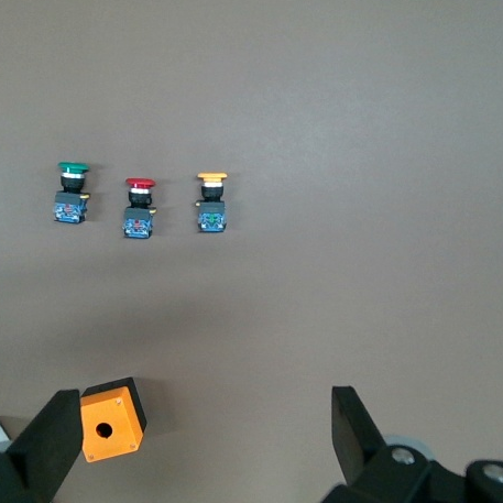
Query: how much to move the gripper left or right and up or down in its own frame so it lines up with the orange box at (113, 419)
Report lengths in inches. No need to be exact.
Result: left by 6 in, down by 9 in
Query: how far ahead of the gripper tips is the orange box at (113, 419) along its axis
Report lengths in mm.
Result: 365 mm
